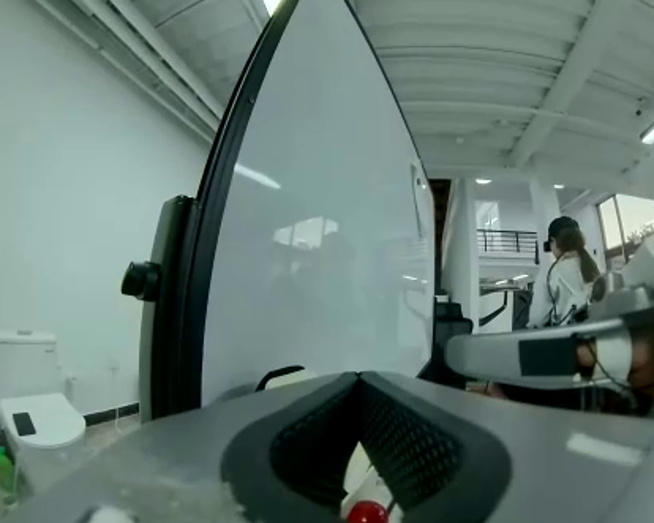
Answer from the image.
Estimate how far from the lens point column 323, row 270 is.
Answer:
Approx. 0.31 m.
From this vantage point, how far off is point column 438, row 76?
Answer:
Approx. 1.46 m.
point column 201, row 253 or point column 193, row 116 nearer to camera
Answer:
Point column 201, row 253.
